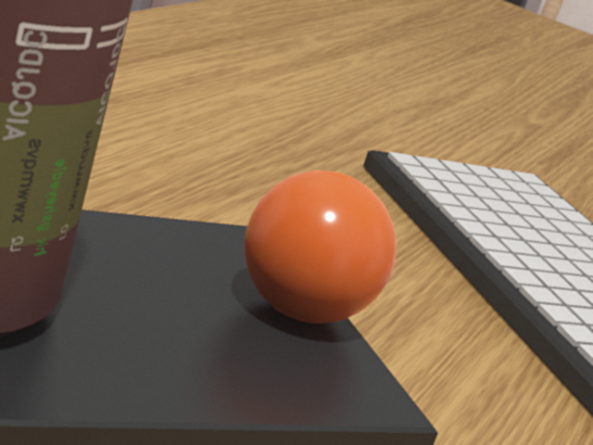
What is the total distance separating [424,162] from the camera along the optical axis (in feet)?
2.55

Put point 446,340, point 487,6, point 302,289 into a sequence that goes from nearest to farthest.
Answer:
point 302,289, point 446,340, point 487,6

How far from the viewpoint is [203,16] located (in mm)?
1026

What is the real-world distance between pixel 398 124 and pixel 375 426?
23.87 inches

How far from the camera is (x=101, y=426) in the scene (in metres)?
0.28

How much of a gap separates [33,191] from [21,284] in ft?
0.08

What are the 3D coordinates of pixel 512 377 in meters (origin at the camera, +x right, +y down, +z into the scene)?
(0.100, 0.072, 0.573)

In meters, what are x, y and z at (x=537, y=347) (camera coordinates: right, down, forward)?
(0.117, 0.061, 0.601)

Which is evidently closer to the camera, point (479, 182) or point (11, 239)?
point (11, 239)

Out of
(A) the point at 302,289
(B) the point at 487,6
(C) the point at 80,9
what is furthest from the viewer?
(B) the point at 487,6

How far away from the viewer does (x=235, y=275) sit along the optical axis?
1.199ft

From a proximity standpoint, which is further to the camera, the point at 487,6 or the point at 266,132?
the point at 487,6

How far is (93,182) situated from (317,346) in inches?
12.81

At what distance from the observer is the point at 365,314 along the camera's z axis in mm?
589

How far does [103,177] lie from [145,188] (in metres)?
0.02

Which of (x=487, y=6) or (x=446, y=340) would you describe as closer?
(x=446, y=340)

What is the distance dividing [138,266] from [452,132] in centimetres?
59.9

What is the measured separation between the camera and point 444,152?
0.87 meters

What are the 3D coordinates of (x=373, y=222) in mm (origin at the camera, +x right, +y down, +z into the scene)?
(21, 0, 333)

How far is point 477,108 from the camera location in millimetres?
1011

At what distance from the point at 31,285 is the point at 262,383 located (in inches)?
2.54

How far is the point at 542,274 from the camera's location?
657 mm

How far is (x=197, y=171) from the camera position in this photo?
697 millimetres
